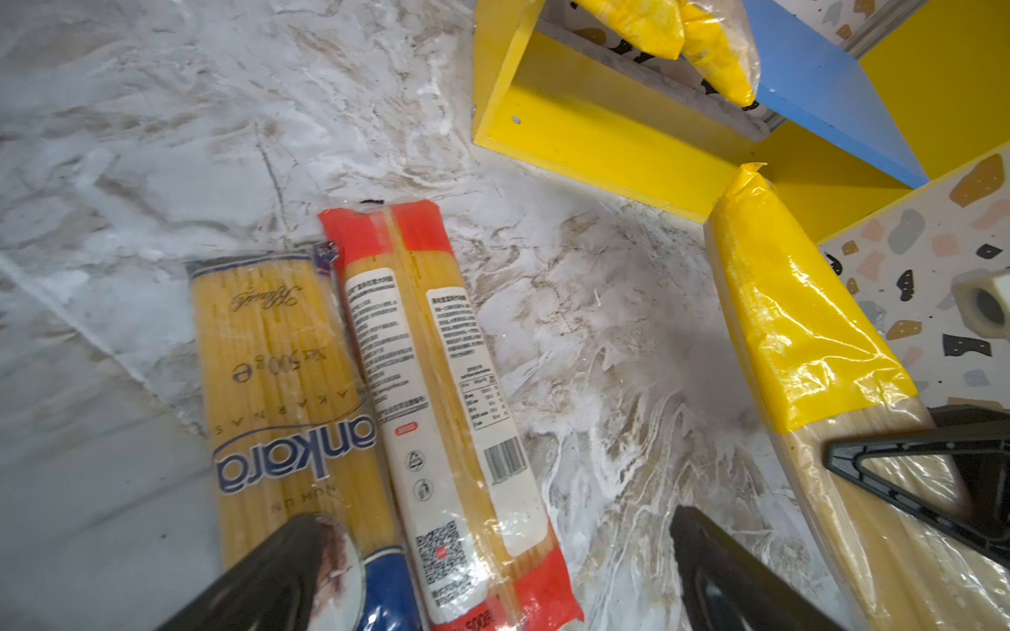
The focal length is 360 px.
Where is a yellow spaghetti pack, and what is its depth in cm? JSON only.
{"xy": [489, 561], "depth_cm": 19.7}
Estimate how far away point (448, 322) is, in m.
0.24
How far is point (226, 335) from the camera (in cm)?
18.7
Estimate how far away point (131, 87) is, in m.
0.24
